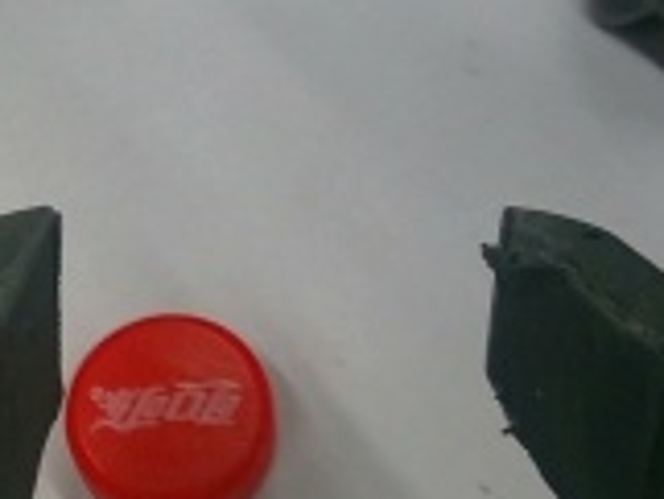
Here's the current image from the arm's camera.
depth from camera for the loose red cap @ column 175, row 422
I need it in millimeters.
About 121 millimeters from the camera.

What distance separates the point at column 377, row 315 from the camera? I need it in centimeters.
Depth: 14.5 centimeters.

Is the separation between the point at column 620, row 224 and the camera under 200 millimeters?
yes

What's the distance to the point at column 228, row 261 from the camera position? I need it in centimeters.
Approximately 14.7 centimeters.

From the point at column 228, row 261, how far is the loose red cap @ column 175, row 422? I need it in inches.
approx 1.4 inches

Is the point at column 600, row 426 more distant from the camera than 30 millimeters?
yes

